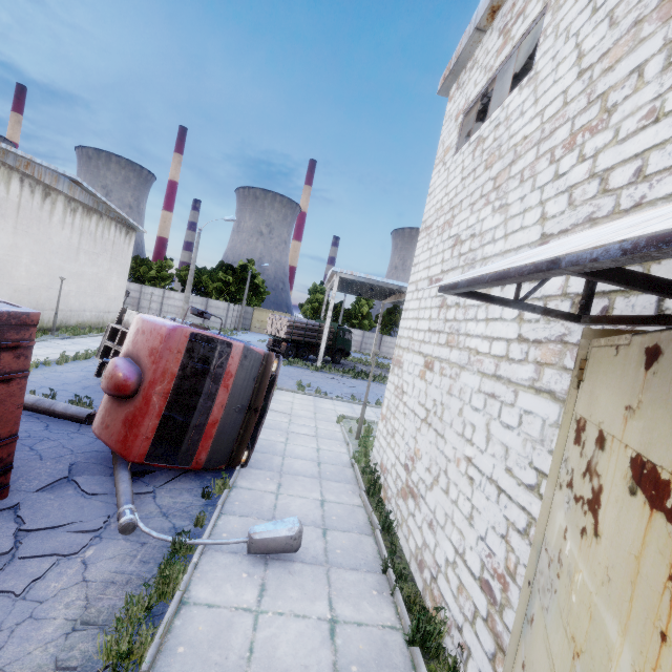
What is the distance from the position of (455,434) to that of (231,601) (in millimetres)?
3933

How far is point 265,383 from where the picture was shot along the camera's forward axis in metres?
8.19

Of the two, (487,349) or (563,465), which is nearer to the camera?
(563,465)

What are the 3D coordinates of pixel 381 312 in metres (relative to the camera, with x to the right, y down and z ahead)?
(5.56, -2.88, 40.94)

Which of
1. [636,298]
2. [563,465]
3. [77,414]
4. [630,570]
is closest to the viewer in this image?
[630,570]

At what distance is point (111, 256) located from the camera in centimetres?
2433

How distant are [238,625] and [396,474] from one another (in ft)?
13.9

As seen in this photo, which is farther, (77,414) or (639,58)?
(77,414)

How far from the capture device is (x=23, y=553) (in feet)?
14.9

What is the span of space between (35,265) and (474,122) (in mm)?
21713

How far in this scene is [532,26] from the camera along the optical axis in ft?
18.2

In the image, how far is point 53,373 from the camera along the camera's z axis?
40.8ft

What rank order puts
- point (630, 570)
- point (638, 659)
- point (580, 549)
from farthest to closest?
point (580, 549), point (630, 570), point (638, 659)

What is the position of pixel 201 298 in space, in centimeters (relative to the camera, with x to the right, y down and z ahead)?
(-1762, -487, 4388)

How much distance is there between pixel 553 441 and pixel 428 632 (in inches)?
119

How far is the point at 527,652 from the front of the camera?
2930 millimetres

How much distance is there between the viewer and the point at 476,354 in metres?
5.16

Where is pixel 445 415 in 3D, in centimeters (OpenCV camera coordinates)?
(188, 136, 575)

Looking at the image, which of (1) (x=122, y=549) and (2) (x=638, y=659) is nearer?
(2) (x=638, y=659)

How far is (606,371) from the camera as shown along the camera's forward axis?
8.41 ft

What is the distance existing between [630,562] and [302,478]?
7500mm

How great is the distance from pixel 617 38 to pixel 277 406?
520 inches

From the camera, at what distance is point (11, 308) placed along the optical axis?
511cm
